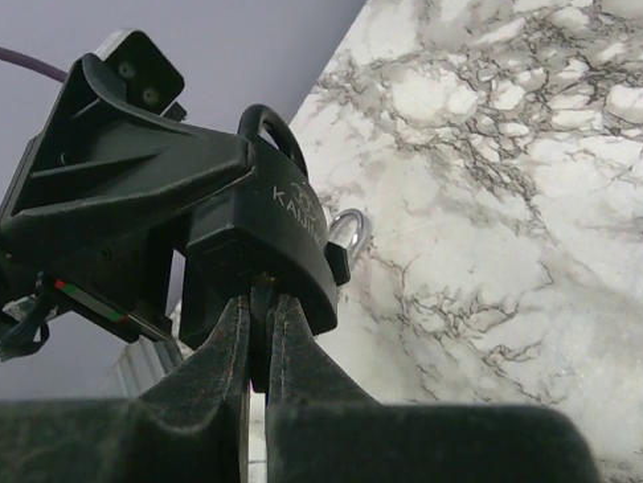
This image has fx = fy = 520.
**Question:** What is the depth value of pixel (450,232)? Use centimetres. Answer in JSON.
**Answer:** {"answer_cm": 37.0}

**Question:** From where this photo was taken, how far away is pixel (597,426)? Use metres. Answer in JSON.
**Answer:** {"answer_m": 0.251}

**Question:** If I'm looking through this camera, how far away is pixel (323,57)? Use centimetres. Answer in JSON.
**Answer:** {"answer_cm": 68.1}

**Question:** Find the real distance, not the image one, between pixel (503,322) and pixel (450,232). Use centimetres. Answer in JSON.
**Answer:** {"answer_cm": 8.2}

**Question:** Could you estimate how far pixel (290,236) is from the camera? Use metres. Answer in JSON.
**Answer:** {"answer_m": 0.152}

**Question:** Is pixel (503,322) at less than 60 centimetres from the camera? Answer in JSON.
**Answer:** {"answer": true}

